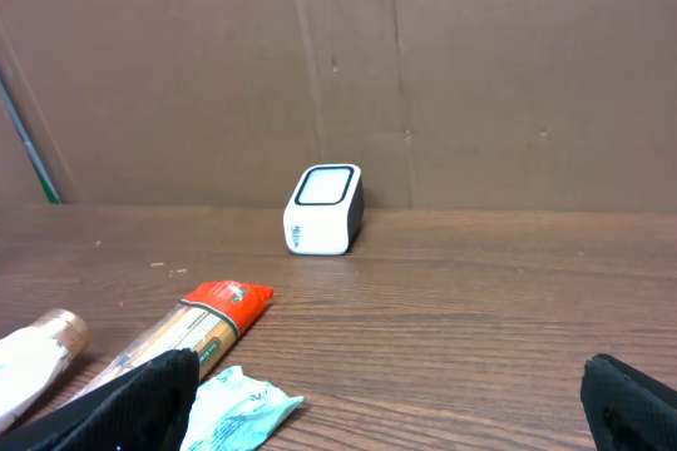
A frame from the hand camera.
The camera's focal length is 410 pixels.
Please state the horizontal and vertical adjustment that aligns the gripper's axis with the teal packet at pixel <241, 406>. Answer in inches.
4.3 inches to the left, then 6.7 inches down.
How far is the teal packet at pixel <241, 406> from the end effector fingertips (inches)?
9.6 inches.
